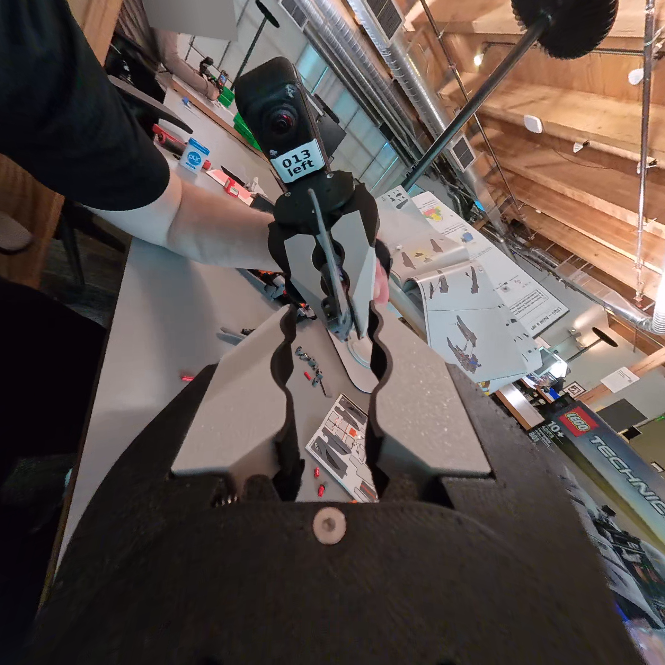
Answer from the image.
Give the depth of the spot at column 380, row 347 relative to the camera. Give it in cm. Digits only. 10
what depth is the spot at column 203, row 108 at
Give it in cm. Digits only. 155
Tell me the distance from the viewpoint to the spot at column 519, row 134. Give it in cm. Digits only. 486
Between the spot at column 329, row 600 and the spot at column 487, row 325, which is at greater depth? spot at column 487, row 325
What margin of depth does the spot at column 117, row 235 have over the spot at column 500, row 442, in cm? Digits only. 136
